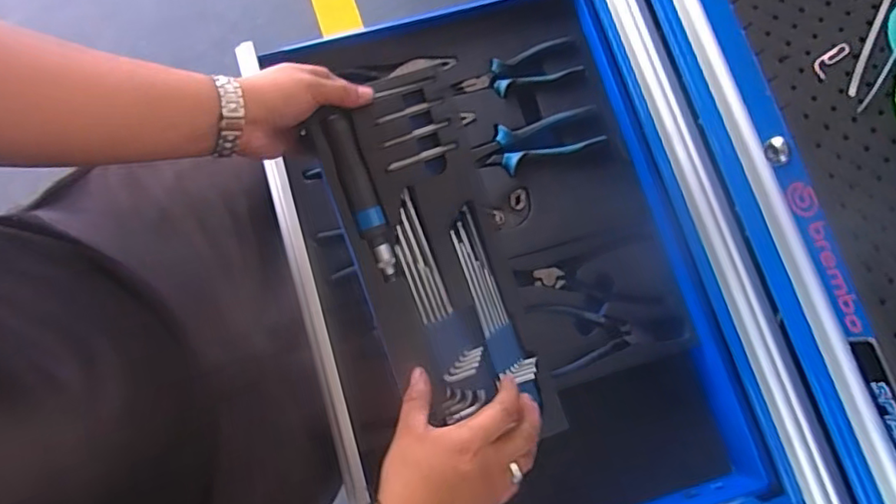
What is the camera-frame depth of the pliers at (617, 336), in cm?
59.2
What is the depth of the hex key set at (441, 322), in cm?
54.9
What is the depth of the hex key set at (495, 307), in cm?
55.4
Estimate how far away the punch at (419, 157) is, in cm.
54.2
